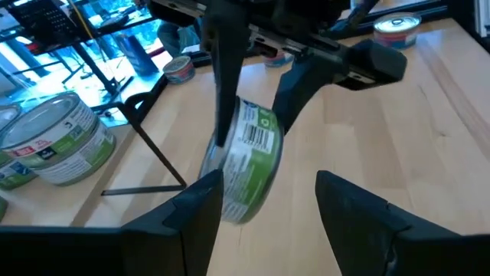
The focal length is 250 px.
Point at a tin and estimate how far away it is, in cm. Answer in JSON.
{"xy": [246, 162], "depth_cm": 14.9}
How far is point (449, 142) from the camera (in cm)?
32.7
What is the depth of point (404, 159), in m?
0.331
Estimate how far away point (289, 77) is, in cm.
19.1
